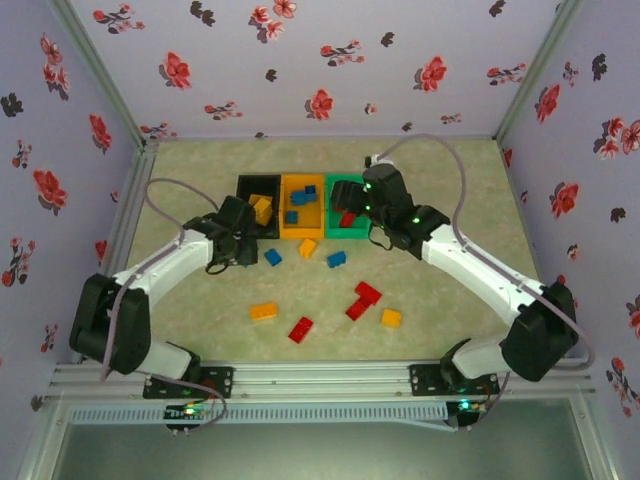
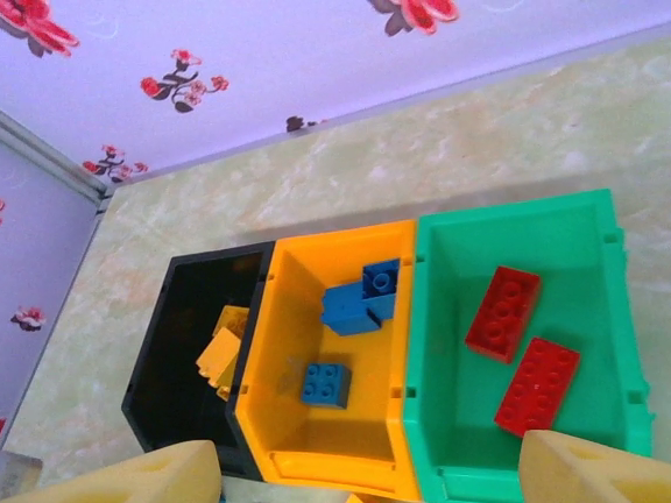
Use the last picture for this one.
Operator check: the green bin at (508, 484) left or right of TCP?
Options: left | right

right

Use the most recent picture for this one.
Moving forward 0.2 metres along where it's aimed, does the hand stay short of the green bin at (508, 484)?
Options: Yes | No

No

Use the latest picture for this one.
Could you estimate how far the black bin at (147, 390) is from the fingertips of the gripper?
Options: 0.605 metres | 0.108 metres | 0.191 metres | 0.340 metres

0.340 metres

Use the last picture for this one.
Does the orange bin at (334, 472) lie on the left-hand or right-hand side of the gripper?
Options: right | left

left

